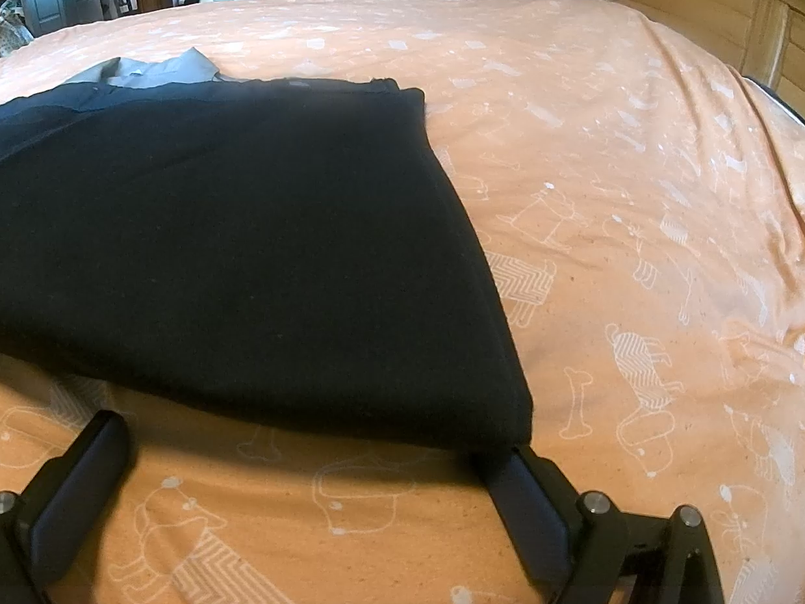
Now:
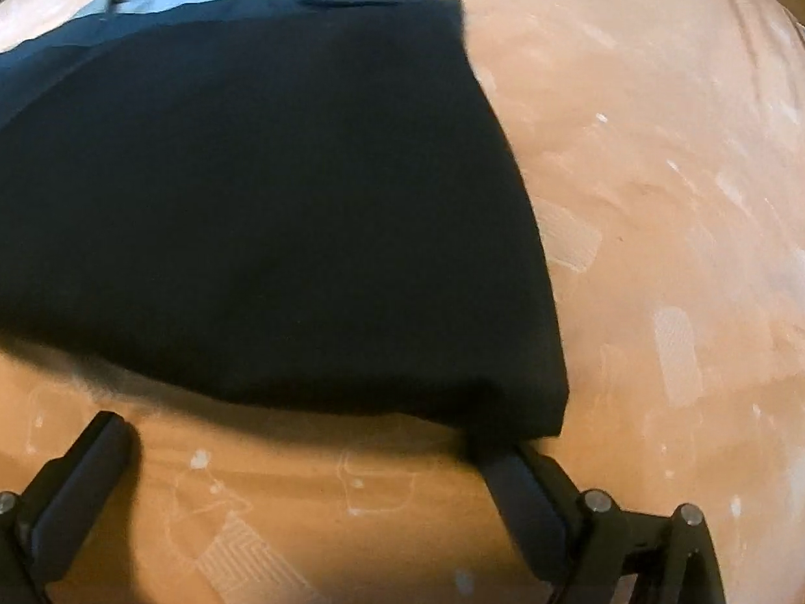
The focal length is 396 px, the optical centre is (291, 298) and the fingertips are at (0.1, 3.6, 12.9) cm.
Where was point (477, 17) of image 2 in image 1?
[436, 106]
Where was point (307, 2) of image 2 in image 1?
[284, 90]
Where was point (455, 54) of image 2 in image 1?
[416, 137]
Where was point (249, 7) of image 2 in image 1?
[231, 91]
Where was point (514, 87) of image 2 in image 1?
[469, 164]
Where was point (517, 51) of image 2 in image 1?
[472, 133]
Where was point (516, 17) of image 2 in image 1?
[471, 105]
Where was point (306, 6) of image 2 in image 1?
[282, 92]
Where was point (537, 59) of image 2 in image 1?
[490, 139]
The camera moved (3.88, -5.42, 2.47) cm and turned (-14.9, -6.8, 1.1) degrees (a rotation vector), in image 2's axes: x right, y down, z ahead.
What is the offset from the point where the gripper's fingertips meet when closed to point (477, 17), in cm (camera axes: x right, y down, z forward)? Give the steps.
In image 1: (436, 106)
Lens distortion: too large to triangulate
Estimated depth ≈ 17.3 cm
Right of the camera ≈ 11.1 cm
Down from the camera ≈ -16.8 cm
Offset = (right, down, depth) − fingertips = (11.1, -16.8, 17.3) − (0.1, 3.6, 12.9) = (11.0, -20.4, 4.4) cm
If I closed now, would that point be between the fingertips? no
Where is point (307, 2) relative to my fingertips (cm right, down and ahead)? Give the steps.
In image 1: (284, 90)
Lens distortion: too large to triangulate
Estimated depth ≈ 19.3 cm
Right of the camera ≈ 1.0 cm
Down from the camera ≈ -18.2 cm
Offset = (right, down, depth) − fingertips = (1.0, -18.2, 19.3) − (0.1, 3.6, 12.9) = (0.9, -21.8, 6.4) cm
If I closed now, would that point be between the fingertips? no
